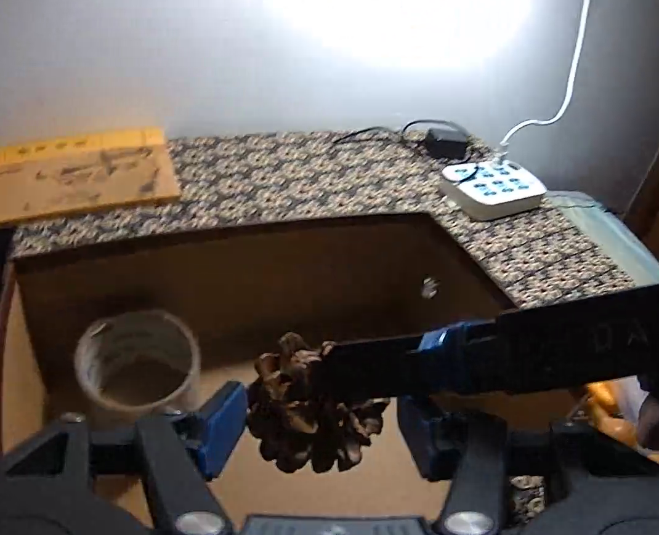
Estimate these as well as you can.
Query: At what distance from the camera does the tape roll at column 138, row 363 appear? (Unit: centimeters)
Result: approx. 31.3 centimetres
Query: At what distance from the camera does the pine cone at column 316, row 418 appear? (Unit: centimeters)
Result: approx. 13.6 centimetres
Query: At what distance from the camera does the open box at column 458, row 265 appear? (Unit: centimeters)
Result: approx. 33.7 centimetres
Query: At what distance from the camera does the spot at column 171, row 68 appear? (Unit: centimeters)
Result: approx. 54.3 centimetres
Query: At what distance from the camera does the spot at column 502, row 432 appear? (Unit: centimeters)
Result: approx. 9.1 centimetres
Query: At what distance from the camera does the spot at column 493, row 300 appear? (Unit: centimeters)
Result: approx. 30.7 centimetres
Query: How far is it from the tape roll at column 138, row 363 over to the pine cone at column 316, row 418? (Unit: centimeters)
Result: approx. 22.6 centimetres
Query: Estimate the depth separation of the spot at column 130, row 137 relative to the spot at column 279, row 248. (Unit: centimeters)
Result: approx. 23.6 centimetres
